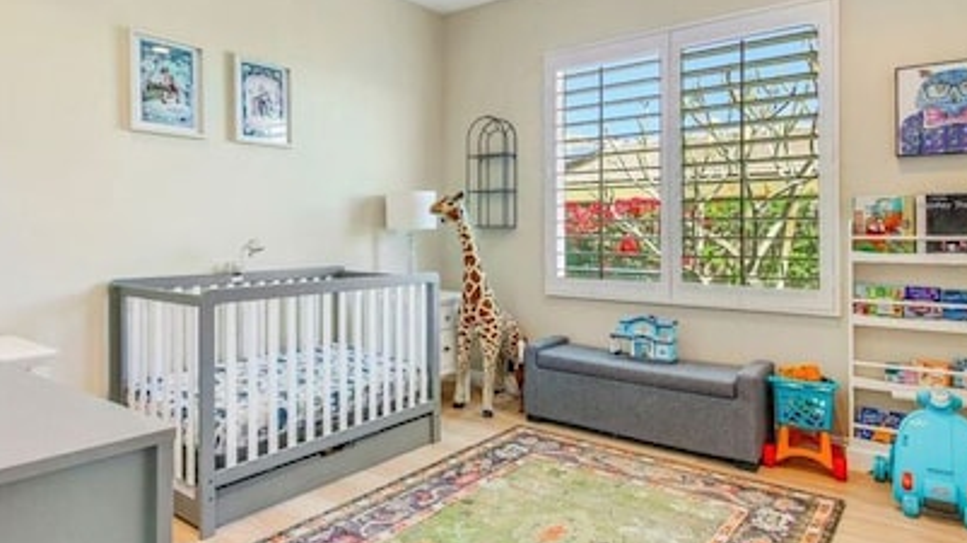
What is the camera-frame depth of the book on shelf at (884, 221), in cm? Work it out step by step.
Opposite edges: (851, 224), (915, 224)
Actual size across the line of sight ≈ 29.3 cm
Size in pixels = 915 - 851 = 64 px
Focal length ≈ 650 px
Distance = focal length × actual size / size in pixels = 650 × 29.3 / 64 = 297.6 cm
